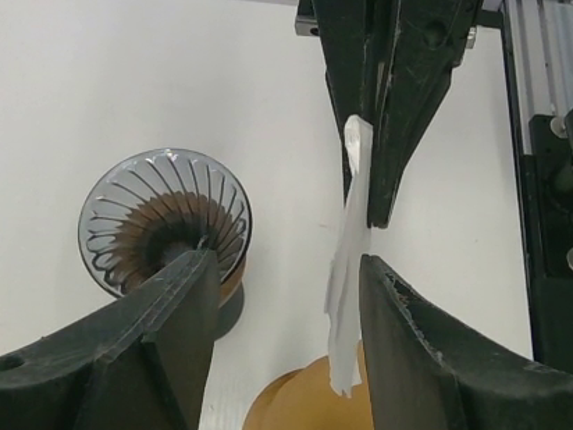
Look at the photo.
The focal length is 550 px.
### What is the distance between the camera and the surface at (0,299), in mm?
525 millimetres

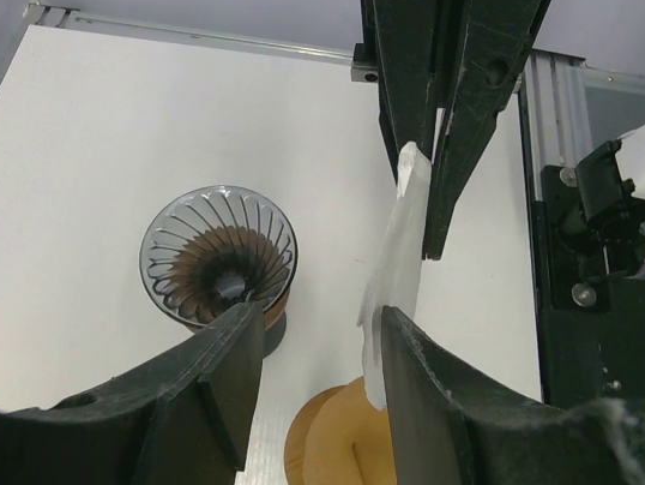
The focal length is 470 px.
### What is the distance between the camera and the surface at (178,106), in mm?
628 millimetres

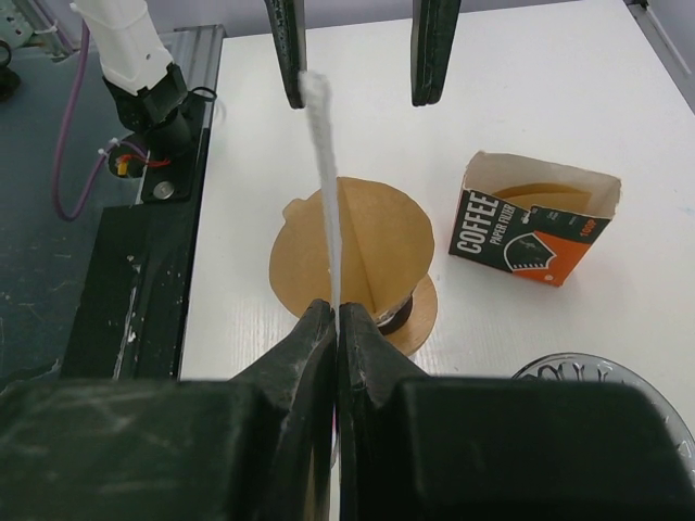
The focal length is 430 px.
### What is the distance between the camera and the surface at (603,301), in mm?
476 millimetres

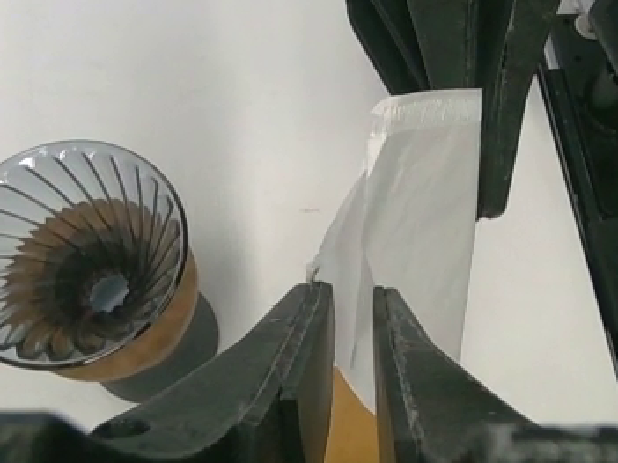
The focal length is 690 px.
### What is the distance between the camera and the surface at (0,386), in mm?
495 millimetres

